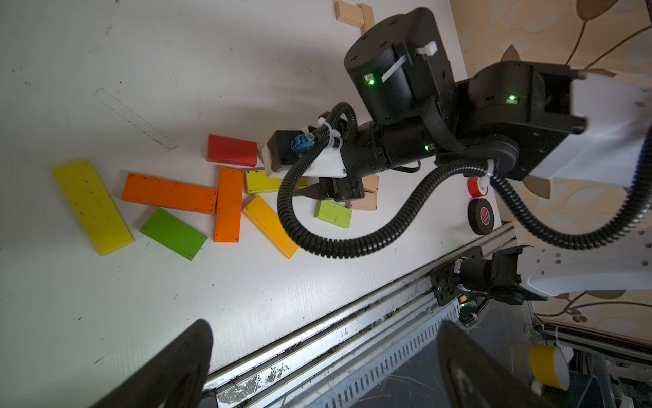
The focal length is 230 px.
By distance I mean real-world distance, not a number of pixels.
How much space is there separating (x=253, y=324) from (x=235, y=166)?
196 millimetres

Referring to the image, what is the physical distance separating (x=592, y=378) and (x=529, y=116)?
0.842 m

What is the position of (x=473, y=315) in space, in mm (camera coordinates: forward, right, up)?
(503, 329, -231)

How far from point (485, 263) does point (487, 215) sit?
171mm

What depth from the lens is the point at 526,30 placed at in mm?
592

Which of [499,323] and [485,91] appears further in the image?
[499,323]

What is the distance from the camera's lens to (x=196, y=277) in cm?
27.0

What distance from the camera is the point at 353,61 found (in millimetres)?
182

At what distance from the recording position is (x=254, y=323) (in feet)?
0.963

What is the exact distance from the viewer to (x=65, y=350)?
21.3 centimetres

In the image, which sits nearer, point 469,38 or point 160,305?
point 160,305

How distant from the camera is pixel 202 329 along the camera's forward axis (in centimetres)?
8.9

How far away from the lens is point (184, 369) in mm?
78

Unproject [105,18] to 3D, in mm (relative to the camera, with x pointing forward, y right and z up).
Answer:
(260, -251, 198)

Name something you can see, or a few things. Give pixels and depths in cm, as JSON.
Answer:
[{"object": "desk", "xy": [105, 300], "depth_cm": 23.0}]

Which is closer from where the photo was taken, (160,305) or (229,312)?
(160,305)

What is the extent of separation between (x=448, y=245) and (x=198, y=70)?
1.819 feet

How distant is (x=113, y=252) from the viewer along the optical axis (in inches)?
9.35
